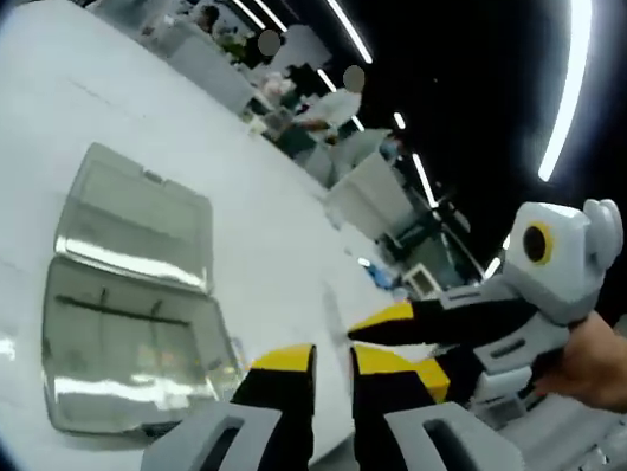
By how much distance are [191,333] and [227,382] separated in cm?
6.9

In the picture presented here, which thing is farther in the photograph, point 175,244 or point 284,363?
point 175,244

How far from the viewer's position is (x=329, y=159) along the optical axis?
159.8cm

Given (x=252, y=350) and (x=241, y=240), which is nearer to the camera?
(x=252, y=350)

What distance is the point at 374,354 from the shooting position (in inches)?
3.63

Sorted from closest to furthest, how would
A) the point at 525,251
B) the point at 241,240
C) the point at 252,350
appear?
1. the point at 525,251
2. the point at 252,350
3. the point at 241,240

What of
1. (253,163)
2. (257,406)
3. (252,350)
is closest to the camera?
(257,406)

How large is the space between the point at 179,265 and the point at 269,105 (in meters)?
2.92

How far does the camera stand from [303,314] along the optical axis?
42.6cm

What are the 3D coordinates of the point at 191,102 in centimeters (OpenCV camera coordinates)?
(-40.7, -43.4, 67.1)

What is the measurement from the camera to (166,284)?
195 mm

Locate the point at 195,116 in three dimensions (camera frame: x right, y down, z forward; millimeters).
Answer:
(-354, -352, 631)

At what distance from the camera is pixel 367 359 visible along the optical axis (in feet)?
0.29

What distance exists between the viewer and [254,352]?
0.909 feet

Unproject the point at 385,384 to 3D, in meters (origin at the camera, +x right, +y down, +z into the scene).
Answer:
(0.023, 0.049, 0.070)

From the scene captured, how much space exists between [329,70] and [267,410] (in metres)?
5.24

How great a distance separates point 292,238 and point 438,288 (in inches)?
37.13

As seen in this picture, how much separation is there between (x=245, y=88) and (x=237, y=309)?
1.09 meters

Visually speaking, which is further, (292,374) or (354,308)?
(354,308)

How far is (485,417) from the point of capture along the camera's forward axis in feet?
4.11

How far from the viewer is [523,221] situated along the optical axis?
121mm

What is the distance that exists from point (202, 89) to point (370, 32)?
413.3cm

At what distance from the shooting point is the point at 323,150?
156.1 cm
